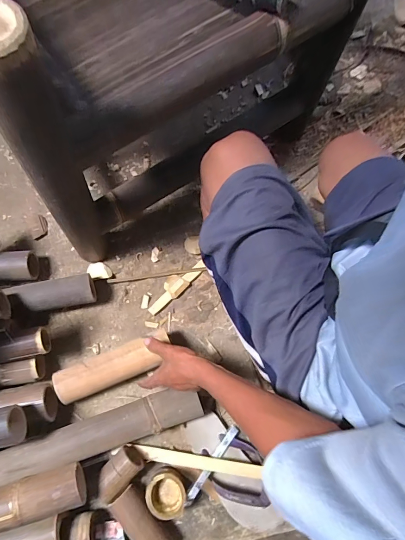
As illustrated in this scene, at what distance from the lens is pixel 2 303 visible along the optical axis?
59.4 cm

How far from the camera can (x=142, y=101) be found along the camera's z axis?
0.490 metres

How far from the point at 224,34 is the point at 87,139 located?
0.258 metres

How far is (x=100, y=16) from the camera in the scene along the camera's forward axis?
54.4 cm

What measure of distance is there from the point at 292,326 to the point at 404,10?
1042 millimetres

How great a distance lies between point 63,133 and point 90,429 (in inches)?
19.43

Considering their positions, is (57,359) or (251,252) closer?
(251,252)

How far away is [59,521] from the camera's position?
0.508 meters

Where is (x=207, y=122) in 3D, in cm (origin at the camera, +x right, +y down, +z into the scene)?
(0.6, -37.4, 90.9)

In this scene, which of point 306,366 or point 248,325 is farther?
point 248,325

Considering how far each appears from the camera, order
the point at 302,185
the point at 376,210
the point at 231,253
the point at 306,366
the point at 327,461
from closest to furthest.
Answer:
1. the point at 327,461
2. the point at 306,366
3. the point at 231,253
4. the point at 376,210
5. the point at 302,185

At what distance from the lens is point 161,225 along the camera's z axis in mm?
802

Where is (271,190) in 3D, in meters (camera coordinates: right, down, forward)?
(0.096, -0.111, 0.506)

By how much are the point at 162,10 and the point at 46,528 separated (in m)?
0.869

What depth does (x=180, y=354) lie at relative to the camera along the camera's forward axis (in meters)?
0.527

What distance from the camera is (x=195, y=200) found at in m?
0.834

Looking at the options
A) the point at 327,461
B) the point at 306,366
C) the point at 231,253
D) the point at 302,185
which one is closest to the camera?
the point at 327,461

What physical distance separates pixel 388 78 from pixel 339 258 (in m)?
0.748

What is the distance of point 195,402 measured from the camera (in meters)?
0.601

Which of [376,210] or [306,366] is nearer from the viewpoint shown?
[306,366]

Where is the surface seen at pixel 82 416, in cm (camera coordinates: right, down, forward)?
(-25.1, 30.5, 63.3)

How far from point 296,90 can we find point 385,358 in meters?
0.683

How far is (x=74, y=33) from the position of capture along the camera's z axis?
0.531m
